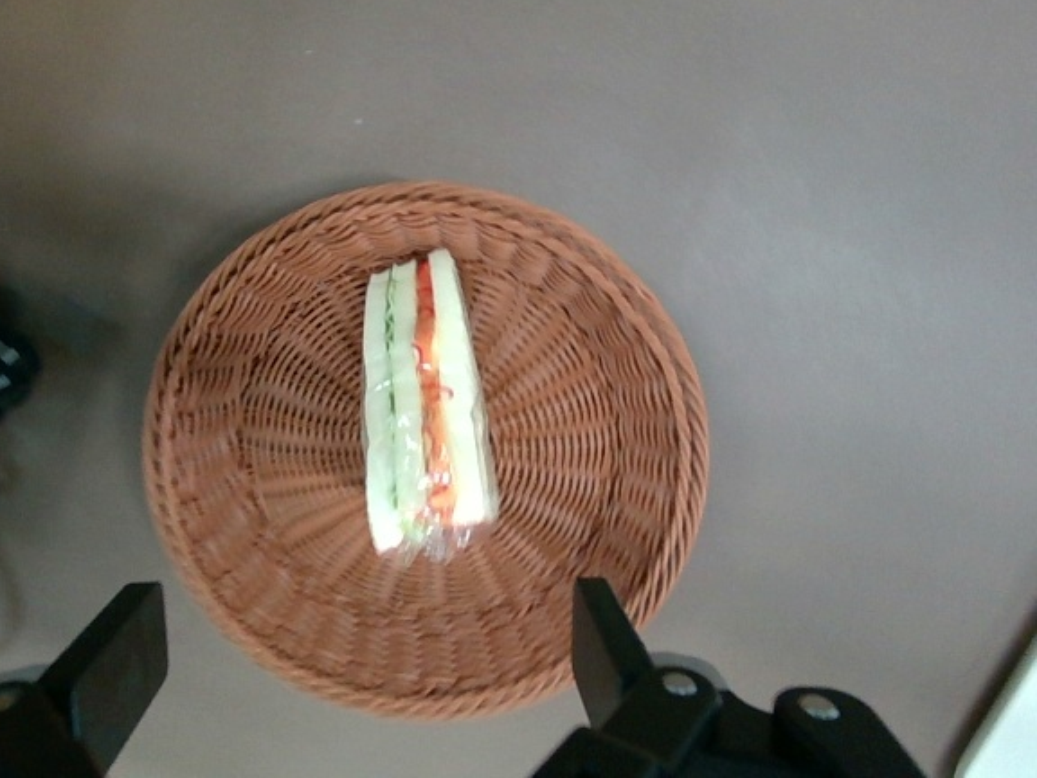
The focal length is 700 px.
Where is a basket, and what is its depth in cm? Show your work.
Position in the image: (247, 456)
Edges: (216, 619), (636, 276)
Size in pixels = √((636 − 216)² + (619 − 276)²) = 542 px
Physical size ≈ 28.8 cm
Depth = focal length × physical size / size in pixels = 700 × 28.8 / 542 = 37.2 cm
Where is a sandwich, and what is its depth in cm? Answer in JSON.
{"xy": [429, 406], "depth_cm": 30.9}
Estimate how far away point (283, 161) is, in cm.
38.4
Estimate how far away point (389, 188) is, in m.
0.331
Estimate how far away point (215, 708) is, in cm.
45.1
